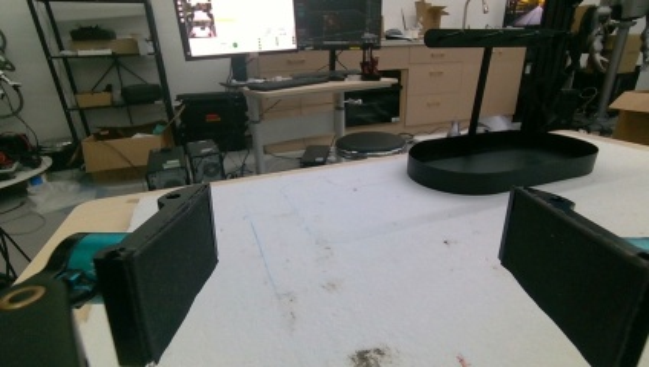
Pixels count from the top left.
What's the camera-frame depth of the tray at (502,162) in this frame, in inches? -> Approximately 20.6 in.
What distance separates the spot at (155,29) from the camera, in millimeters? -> Approximately 2480 mm.
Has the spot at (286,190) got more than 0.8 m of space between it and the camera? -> No.
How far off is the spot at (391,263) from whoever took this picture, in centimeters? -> Approximately 29.6 cm.
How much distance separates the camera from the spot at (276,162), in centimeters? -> Approximately 259.8 cm.
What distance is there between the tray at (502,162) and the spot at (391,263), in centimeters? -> Approximately 33.6 cm.
